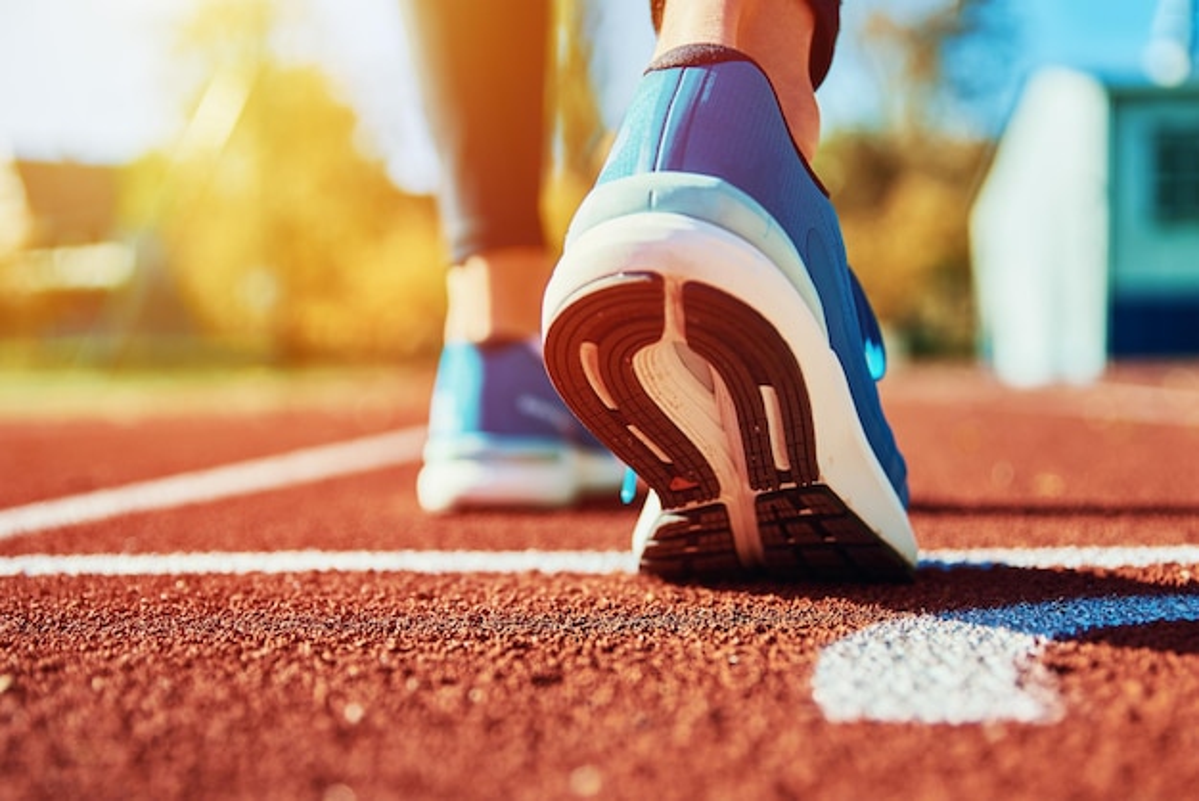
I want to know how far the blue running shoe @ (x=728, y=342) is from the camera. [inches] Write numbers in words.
Twenty-four inches
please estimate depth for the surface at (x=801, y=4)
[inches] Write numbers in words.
Twenty-seven inches
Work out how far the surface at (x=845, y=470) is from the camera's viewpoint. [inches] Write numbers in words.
Twenty-six inches
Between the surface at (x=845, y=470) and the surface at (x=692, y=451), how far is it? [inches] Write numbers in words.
Two inches
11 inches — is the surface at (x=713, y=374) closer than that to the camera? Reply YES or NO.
NO
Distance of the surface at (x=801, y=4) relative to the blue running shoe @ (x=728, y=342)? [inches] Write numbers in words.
Six inches
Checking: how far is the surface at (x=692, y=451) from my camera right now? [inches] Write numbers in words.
Twenty-six inches
